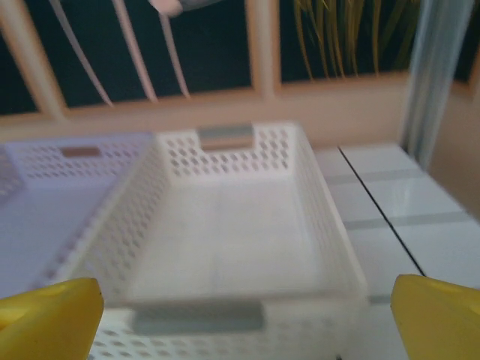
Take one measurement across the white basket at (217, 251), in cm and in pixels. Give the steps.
Physical span ~ 20.9 cm
Opposite edges: (82, 241), (348, 241)
Apparent span = 348 - 82 = 266 px
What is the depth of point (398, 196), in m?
0.383
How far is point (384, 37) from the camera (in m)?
0.439
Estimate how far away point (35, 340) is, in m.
0.066
